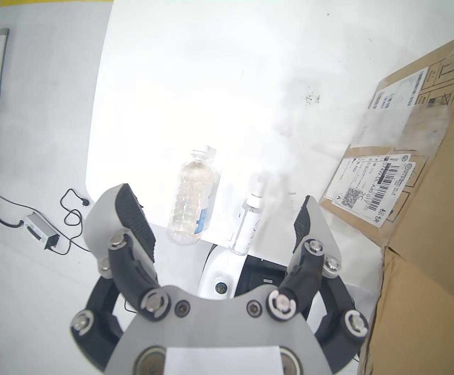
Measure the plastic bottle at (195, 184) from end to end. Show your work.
True span ~ 18.8 cm
Opposite edges: (181, 244), (204, 146)
Span in the image = sqrt((204 - 181)**2 + (244 - 146)**2) = 101 px
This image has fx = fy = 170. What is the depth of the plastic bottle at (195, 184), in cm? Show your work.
Distance from the camera = focal length * true span / span in the image = 170 * 18.8 / 101 = 31.6 cm
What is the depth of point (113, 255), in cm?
7.6
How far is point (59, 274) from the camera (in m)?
1.193
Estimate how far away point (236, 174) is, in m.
0.325
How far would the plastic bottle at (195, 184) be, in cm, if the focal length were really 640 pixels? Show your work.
Distance from the camera = focal length * true span / span in the image = 640 * 18.8 / 101 = 119.1 cm
